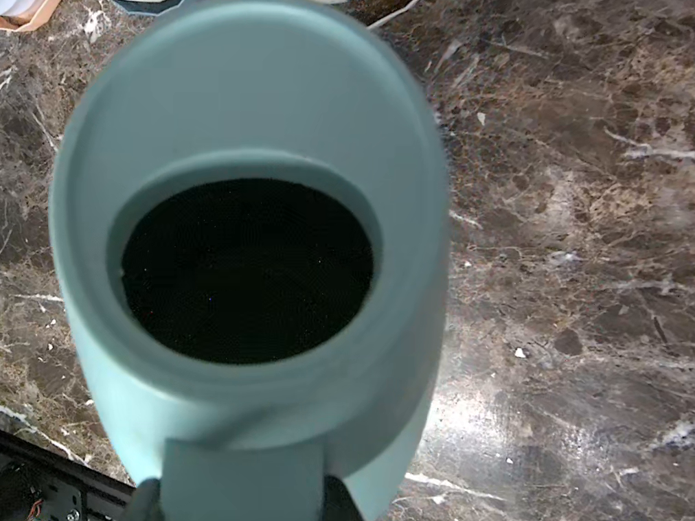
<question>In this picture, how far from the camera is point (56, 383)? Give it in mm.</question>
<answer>487</answer>
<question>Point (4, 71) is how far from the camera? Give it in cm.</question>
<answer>42.0</answer>
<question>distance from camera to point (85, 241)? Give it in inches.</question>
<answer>2.8</answer>
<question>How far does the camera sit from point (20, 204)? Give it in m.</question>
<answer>0.450</answer>
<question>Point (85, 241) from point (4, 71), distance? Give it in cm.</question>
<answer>51.3</answer>
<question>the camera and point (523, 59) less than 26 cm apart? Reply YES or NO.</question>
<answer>NO</answer>
